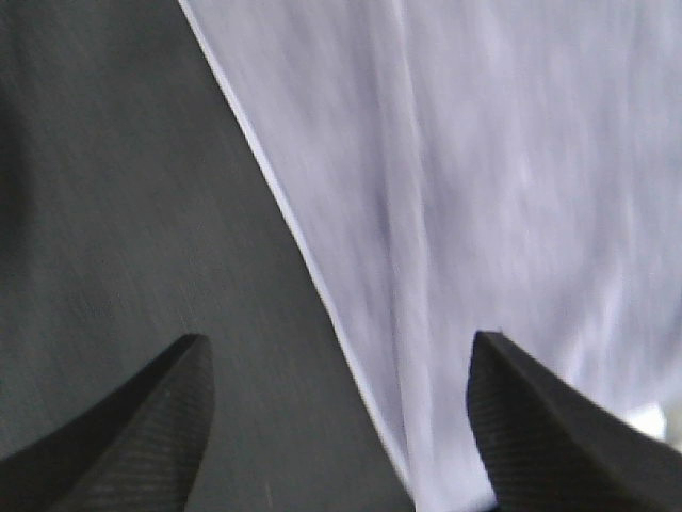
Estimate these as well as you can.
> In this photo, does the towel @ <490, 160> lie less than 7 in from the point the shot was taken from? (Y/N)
N
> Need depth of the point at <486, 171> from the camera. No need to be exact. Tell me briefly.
Close to 12 in.
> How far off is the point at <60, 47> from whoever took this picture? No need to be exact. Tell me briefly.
Looks like 12 in.
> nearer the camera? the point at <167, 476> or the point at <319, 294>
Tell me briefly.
That's the point at <167, 476>.
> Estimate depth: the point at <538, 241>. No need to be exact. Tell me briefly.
The depth is 12 in.
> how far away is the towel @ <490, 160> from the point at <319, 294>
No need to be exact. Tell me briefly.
5 in or so.
